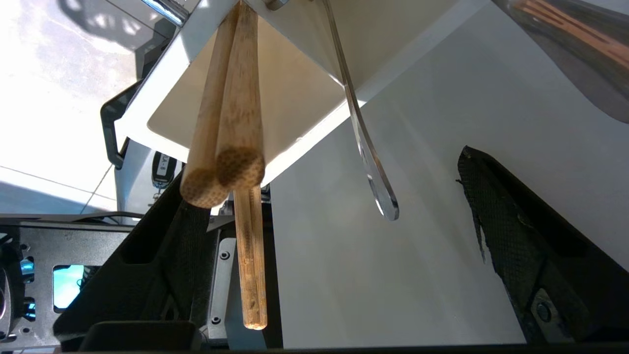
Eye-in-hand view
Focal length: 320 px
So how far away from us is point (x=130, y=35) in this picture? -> 690 millimeters
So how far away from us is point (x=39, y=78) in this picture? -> 724 millimeters
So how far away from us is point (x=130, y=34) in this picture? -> 688 millimeters
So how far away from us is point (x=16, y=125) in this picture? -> 793 millimeters
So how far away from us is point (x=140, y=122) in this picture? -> 150 millimeters
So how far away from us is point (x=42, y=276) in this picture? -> 327 millimeters
